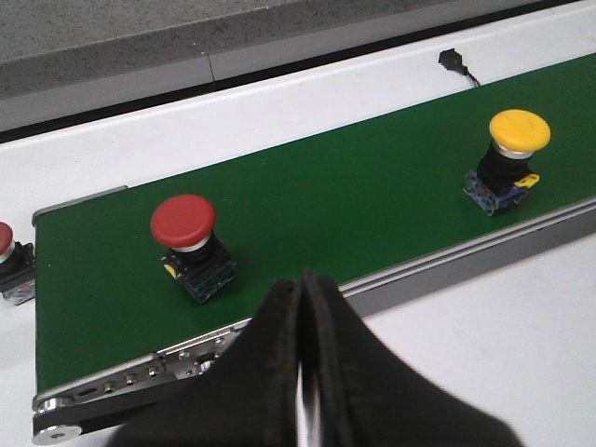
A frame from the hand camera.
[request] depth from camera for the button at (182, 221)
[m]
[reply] 0.283 m
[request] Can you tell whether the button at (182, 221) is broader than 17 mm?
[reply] Yes
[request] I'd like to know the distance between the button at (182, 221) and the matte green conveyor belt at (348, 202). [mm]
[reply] 141 mm
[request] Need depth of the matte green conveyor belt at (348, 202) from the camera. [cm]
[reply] 36.8 cm
